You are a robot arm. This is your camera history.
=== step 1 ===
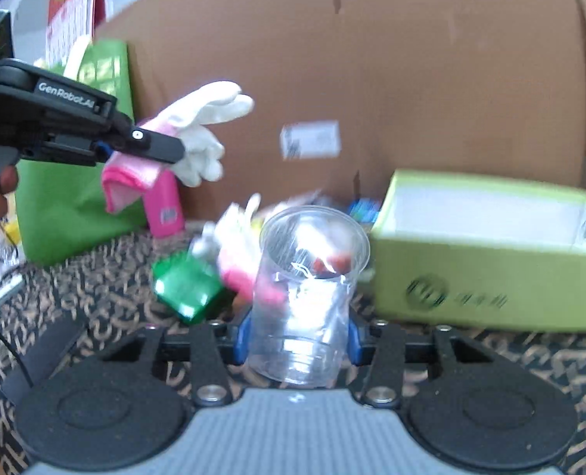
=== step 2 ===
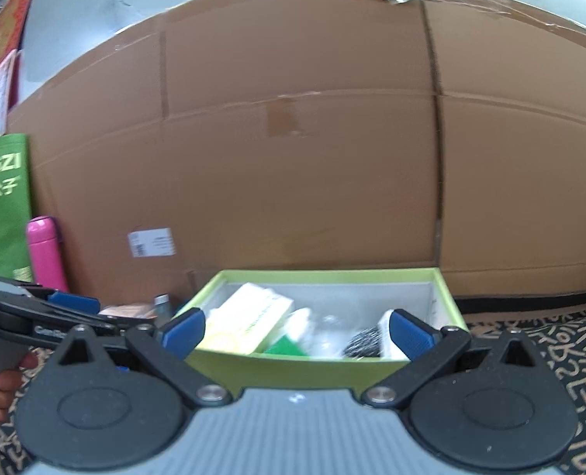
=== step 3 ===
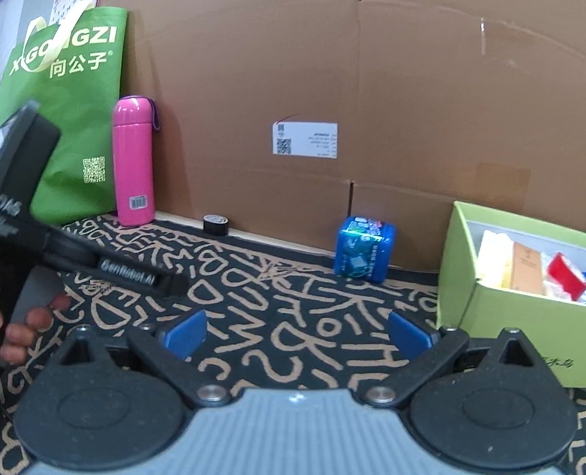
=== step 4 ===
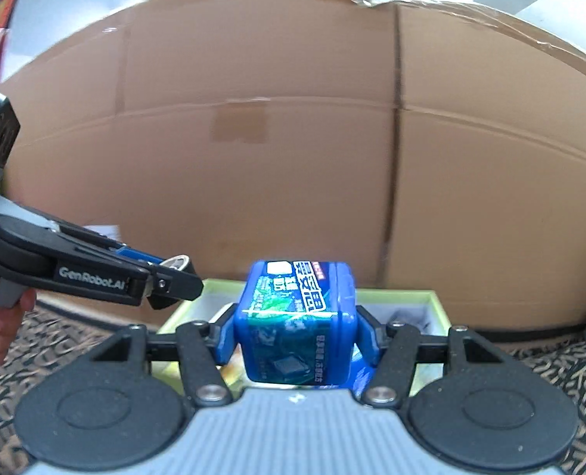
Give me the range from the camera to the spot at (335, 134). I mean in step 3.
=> 304 millimetres.
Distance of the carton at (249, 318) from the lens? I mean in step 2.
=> 291 millimetres.
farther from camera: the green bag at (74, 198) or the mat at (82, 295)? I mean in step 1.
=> The green bag.
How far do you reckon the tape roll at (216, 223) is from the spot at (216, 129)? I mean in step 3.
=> 132 millimetres.
